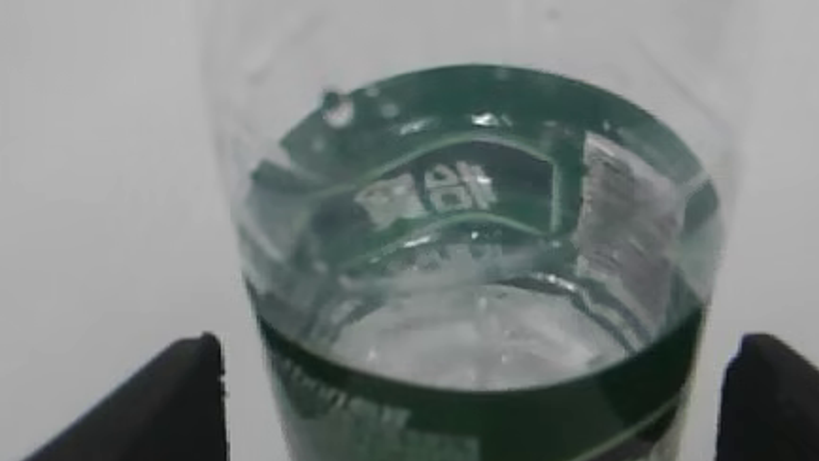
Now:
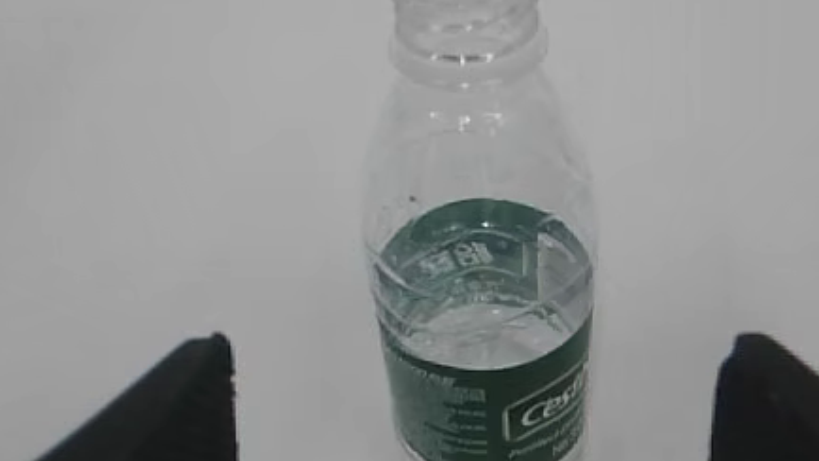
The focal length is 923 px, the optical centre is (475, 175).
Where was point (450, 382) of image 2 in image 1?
[398, 420]
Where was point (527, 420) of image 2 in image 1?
out of view
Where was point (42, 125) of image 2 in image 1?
out of view
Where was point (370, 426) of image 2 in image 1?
out of view
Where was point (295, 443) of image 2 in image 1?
out of view
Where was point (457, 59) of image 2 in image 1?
out of view
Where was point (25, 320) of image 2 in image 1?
out of view
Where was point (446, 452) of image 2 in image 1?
out of view
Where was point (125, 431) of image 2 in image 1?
on the gripper
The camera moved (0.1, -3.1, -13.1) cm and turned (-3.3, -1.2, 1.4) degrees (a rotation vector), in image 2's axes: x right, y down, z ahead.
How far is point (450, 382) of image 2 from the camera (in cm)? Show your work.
Match in image 1: (398, 420)
Lens distortion: small
Without the rotation = (398, 420) rotated by (3.3, 1.2, -1.4) degrees = (424, 365)
Parallax in x = 424 - 450 = -26 px
Pixels from centre = 424 - 475 = -51 px
Depth = (focal length × move right - pixels from centre × move ahead) / parallax = (923 × 0.1 - (-51) × (-13.1)) / (-26) = (92.3 - 668.1) / (-26) = -575.8 / (-26) = 22.1 cm
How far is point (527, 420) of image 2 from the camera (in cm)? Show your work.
Match in image 1: out of view, so can't triangulate
Depth by eye ≈ 24.2 cm
